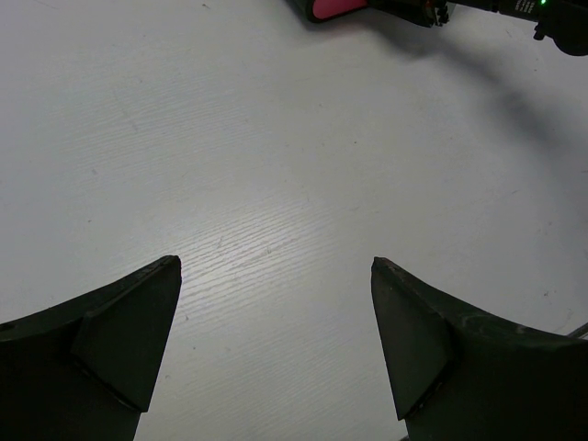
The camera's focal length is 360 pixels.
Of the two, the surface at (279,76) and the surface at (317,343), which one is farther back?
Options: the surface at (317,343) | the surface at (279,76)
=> the surface at (279,76)
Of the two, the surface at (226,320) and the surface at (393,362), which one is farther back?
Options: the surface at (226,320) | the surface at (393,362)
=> the surface at (226,320)
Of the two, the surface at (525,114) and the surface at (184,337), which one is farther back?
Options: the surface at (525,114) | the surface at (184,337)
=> the surface at (525,114)
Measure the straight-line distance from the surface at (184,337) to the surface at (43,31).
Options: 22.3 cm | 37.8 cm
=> 37.8 cm
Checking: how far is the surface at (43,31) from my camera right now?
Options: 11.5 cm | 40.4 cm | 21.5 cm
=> 40.4 cm
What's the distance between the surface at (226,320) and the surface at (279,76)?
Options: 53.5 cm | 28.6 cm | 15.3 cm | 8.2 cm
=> 28.6 cm
